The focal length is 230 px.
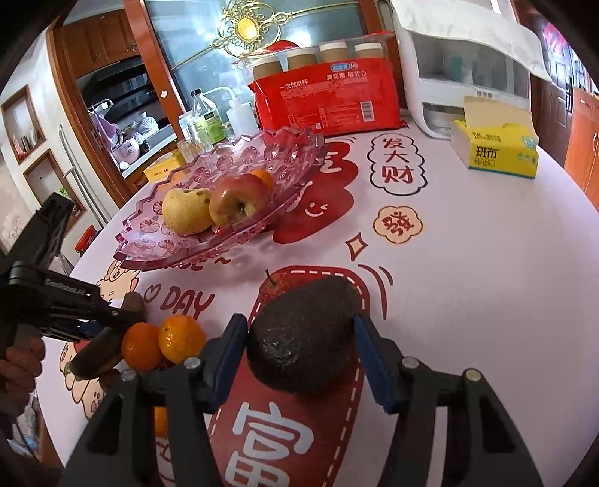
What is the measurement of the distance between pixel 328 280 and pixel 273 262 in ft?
0.296

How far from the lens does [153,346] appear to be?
15.1 cm

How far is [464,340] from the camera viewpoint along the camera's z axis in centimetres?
12.2

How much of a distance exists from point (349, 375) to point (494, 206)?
0.243 metres

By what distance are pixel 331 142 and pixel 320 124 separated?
0.139ft

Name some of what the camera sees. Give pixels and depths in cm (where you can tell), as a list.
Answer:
- glass (204, 124)
- white appliance (460, 67)
- red apple (240, 198): 21.2 cm
- dark avocado (303, 337): 10.5 cm
- yellow tissue box (493, 149)

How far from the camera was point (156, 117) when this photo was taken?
1602 millimetres

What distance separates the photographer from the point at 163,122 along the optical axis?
5.011 feet

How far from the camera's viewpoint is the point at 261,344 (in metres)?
0.106

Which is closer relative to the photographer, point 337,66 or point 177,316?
point 177,316

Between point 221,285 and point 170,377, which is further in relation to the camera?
point 221,285

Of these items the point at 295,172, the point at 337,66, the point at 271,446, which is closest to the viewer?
the point at 271,446

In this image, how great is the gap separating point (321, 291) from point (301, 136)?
0.740ft

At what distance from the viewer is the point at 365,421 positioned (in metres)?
0.109

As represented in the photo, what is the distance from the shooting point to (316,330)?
0.108 m

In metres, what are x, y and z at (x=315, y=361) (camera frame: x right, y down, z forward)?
(0.007, 0.051, 0.104)

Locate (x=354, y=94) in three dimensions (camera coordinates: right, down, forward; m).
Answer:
(0.101, -0.303, 0.337)

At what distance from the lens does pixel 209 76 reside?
0.497 m
